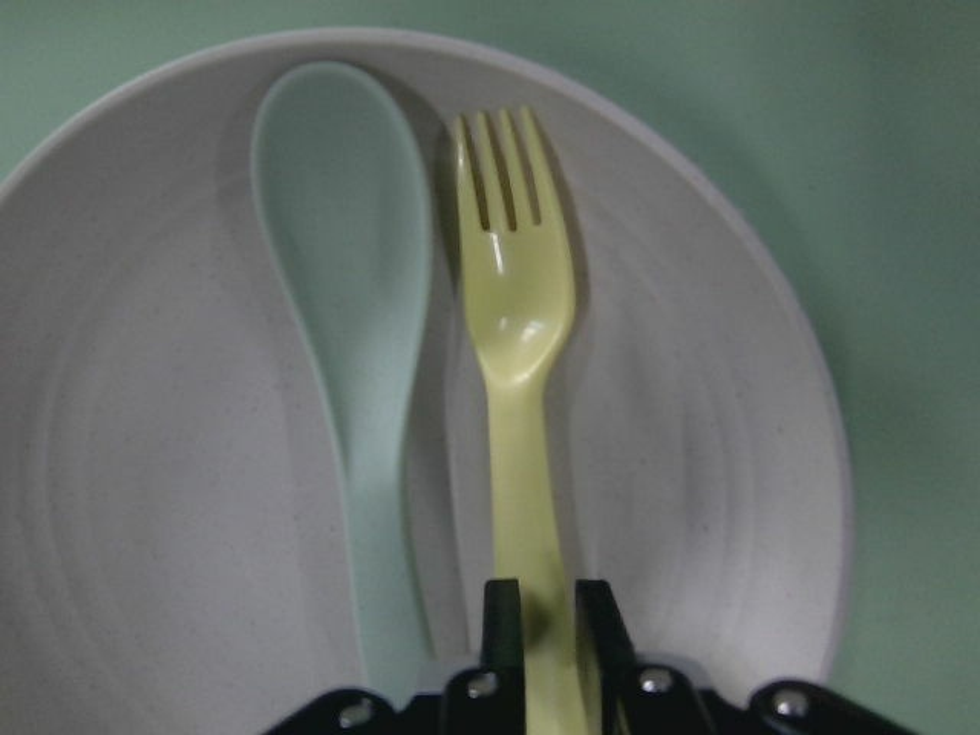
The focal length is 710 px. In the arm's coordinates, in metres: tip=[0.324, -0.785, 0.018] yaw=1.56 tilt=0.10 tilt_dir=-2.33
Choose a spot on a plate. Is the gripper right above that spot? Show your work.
Plate: at (175, 562)
Going straight down, the gripper lands at: (546, 625)
Gap right in the image: about -0.091 m
Gap up in the image: about 0.012 m
Image right, in the arm's axes = (cos(yaw), sin(yaw)) = (cos(1.56), sin(1.56)) = (0.011, 1.000)
Image up, in the arm's axes = (-sin(yaw), cos(yaw)) = (-1.000, 0.011)
Move = gap right * image right + gap up * image up = -0.091 * (0.011, 1.000) + 0.012 * (-1.000, 0.011) = (-0.013, -0.091) m
Target = tip + move = (0.324, -0.785) + (-0.013, -0.091) = (0.311, -0.876) m
Length of the move = sqrt((-0.013)^2 + (-0.091)^2) = 0.092 m
Lined up (within 0.02 m)? 0.092 >= 0.02, so no
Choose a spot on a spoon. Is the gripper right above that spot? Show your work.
Spoon: at (339, 172)
Going straight down, the gripper lands at: (546, 625)
Gap right in the image: about -0.043 m
Gap up in the image: about 0.103 m
Image right, in the arm's axes = (cos(yaw), sin(yaw)) = (cos(1.56), sin(1.56)) = (0.011, 1.000)
Image up, in the arm's axes = (-sin(yaw), cos(yaw)) = (-1.000, 0.011)
Move = gap right * image right + gap up * image up = -0.043 * (0.011, 1.000) + 0.103 * (-1.000, 0.011) = (-0.103, -0.042) m
Target = tip + move = (0.324, -0.785) + (-0.103, -0.042) = (0.221, -0.827) m
Length of the move = sqrt((-0.103)^2 + (-0.042)^2) = 0.111 m
Lined up (within 0.02 m)? 0.111 >= 0.02, so no
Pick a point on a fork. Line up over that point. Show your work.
Fork: at (518, 282)
Going straight down, the gripper lands at: (546, 625)
Gap right in the image: about -0.005 m
Gap up in the image: about 0.077 m
Image right, in the arm's axes = (cos(yaw), sin(yaw)) = (cos(1.56), sin(1.56)) = (0.011, 1.000)
Image up, in the arm's axes = (-sin(yaw), cos(yaw)) = (-1.000, 0.011)
Move = gap right * image right + gap up * image up = -0.005 * (0.011, 1.000) + 0.077 * (-1.000, 0.011) = (-0.077, -0.004) m
Target = tip + move = (0.324, -0.785) + (-0.077, -0.004) = (0.247, -0.789) m
Length of the move = sqrt((-0.077)^2 + (-0.004)^2) = 0.077 m
Lined up before moving (within 0.02 m)? 0.077 >= 0.02, so no
